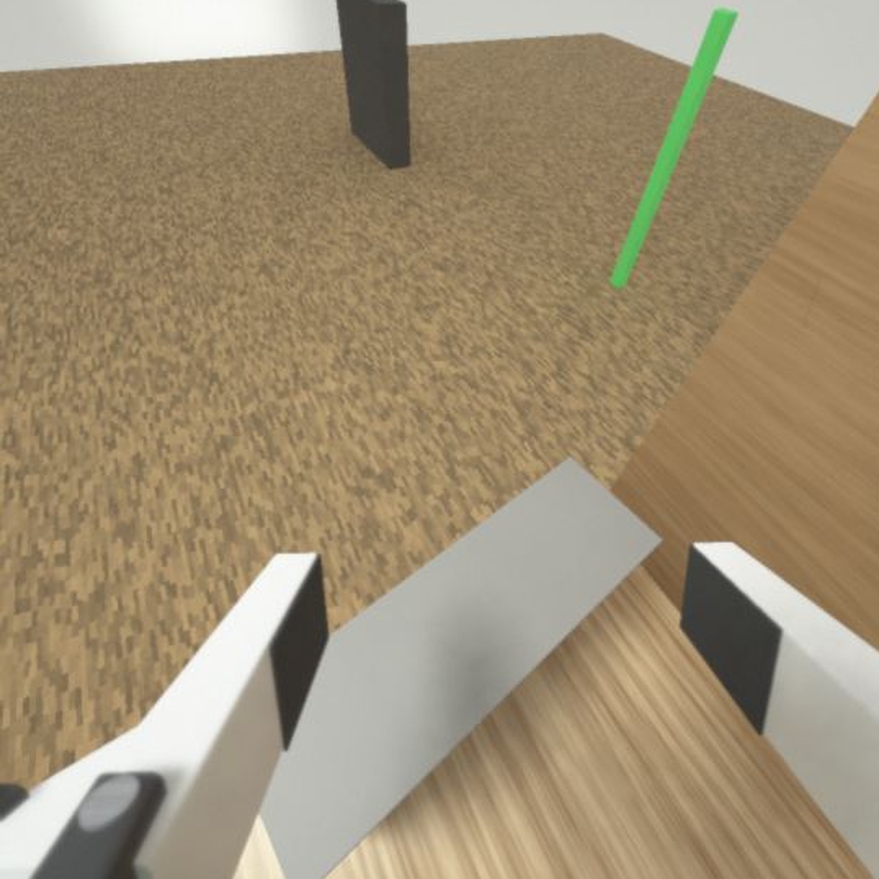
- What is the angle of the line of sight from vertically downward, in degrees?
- 36 degrees
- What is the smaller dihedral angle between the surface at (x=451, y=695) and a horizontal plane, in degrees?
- 0 degrees
